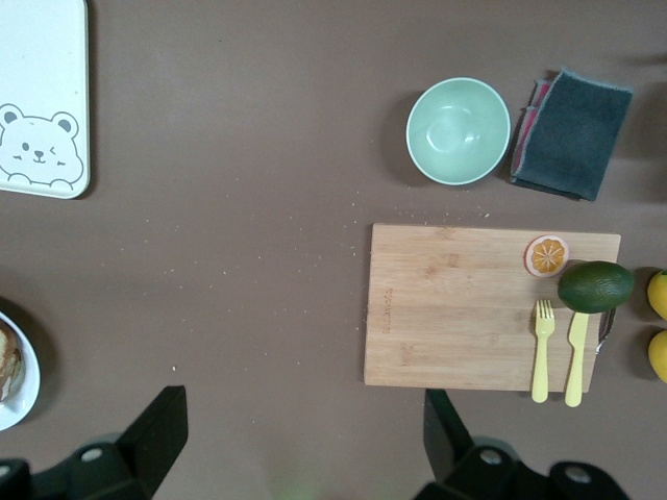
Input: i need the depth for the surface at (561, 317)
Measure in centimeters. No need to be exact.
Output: Roughly 55 cm from the viewpoint.
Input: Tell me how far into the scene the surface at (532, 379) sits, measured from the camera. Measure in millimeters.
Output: Approximately 576 mm.
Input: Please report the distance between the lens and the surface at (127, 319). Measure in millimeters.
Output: 587 mm.
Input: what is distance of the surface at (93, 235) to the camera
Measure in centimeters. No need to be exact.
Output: 56 cm or so.
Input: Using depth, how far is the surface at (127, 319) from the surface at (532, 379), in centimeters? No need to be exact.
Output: Around 59 cm.
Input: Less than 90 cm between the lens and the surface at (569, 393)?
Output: yes
